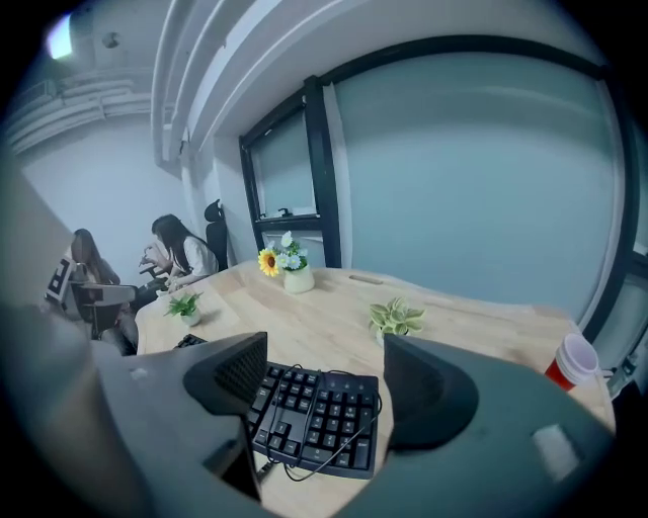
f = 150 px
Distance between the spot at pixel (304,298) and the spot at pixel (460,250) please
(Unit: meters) 0.717 m
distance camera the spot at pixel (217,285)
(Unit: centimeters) 58.3 cm
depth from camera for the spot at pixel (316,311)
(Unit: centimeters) 38.7 cm
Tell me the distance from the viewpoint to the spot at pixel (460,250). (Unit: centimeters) 57.4 cm
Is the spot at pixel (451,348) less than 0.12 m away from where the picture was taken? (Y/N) Y
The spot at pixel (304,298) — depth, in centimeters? 44.3 cm
